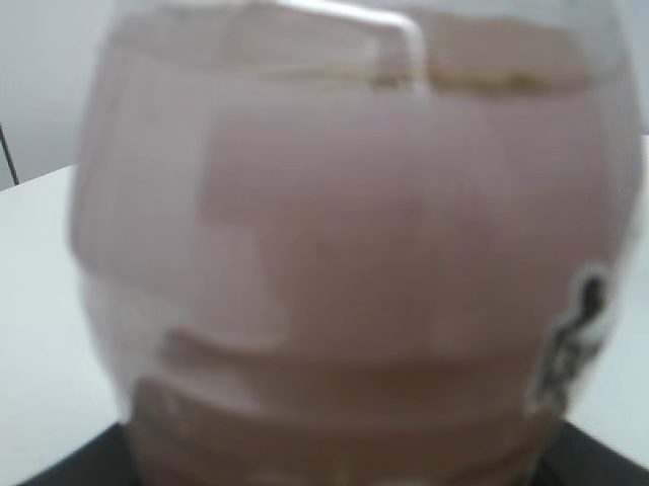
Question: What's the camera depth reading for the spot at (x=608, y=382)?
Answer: 8.5 inches

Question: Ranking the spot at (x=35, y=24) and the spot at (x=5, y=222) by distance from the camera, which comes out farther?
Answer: The spot at (x=35, y=24)

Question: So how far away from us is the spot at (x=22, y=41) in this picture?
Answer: 15.6 inches

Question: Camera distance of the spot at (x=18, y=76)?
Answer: 15.8 inches

